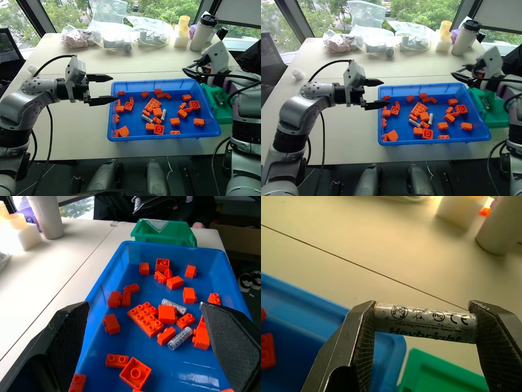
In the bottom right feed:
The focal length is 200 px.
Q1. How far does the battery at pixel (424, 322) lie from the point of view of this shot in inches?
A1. 3.5

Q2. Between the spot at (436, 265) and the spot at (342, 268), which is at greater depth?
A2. spot at (436, 265)

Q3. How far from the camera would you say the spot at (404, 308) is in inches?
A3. 3.7

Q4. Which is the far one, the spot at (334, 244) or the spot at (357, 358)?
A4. spot at (334, 244)

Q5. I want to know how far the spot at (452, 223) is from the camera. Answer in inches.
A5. 16.8

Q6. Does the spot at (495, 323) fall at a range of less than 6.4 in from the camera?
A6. yes

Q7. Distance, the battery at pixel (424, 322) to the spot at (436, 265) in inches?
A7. 10.4

